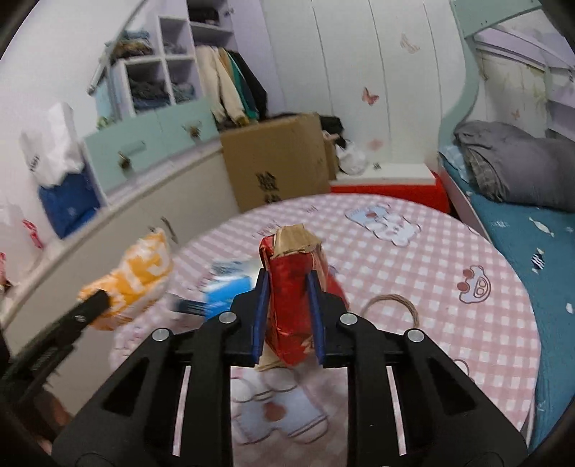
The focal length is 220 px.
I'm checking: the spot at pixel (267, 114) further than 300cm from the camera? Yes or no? No
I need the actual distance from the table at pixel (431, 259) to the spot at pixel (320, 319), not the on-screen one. 24.6cm
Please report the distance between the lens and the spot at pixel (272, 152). 98.9cm
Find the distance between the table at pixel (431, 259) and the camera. 24.8cm
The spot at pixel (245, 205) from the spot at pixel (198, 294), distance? 95.3cm
